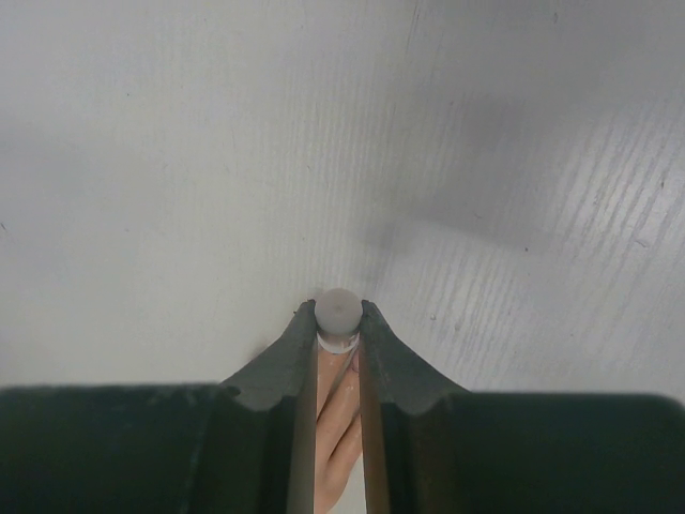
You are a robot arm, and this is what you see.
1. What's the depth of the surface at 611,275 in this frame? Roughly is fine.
16 cm.
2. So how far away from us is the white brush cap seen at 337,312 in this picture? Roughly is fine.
13 cm.
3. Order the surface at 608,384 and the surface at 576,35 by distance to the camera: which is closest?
The surface at 576,35.
